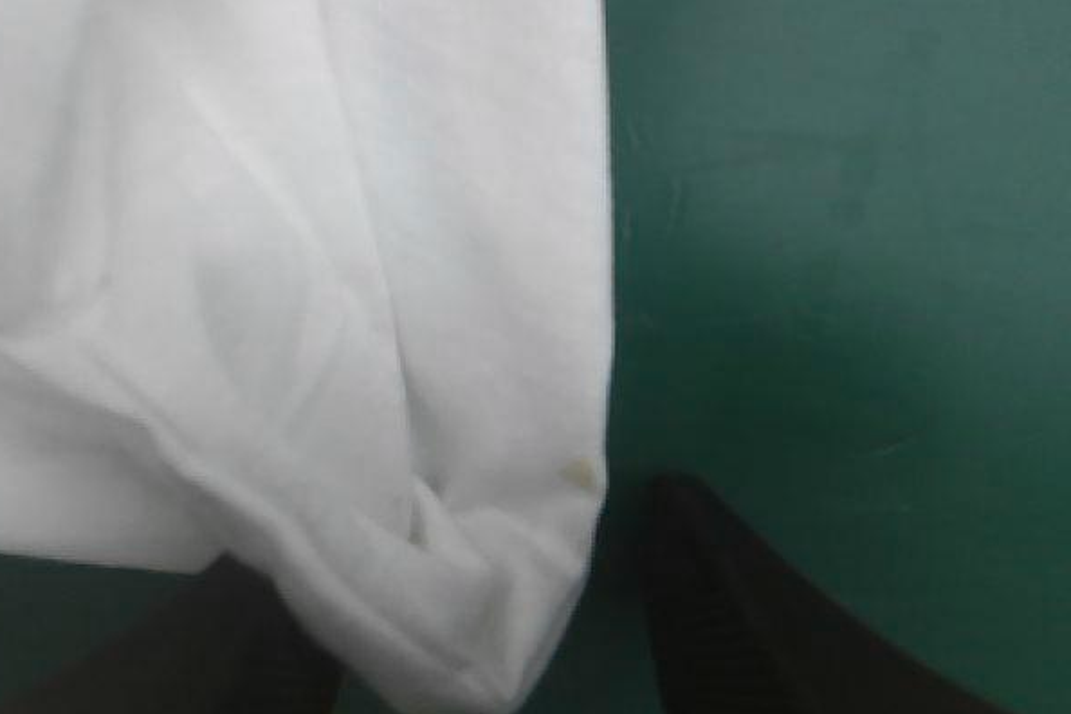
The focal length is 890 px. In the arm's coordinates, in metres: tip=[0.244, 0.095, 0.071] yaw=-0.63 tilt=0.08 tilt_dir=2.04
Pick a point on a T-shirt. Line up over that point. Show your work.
T-shirt: pixel (190, 181)
Where the gripper would land: (502, 535)
Offset right in the image ≈ -0.035 m
Offset up in the image ≈ 0.050 m
Image right, in the arm's axes = (cos(yaw), sin(yaw)) = (cos(-0.63), sin(-0.63)) = (0.808, -0.589)
Image up, in the arm's axes = (-sin(yaw), cos(yaw)) = (0.589, 0.808)
Move = offset right * image right + offset up * image up = -0.035 * (0.808, -0.589) + 0.050 * (0.589, 0.808) = (0.001, 0.061) m
Goal = tip + move = (0.244, 0.095) + (0.001, 0.061) = (0.245, 0.156) m
Distance to move = sqrt(0.001^2 + 0.061^2) = 0.061 m
Lined up to begin with (within 0.02 m)? 0.061 >= 0.02, so no
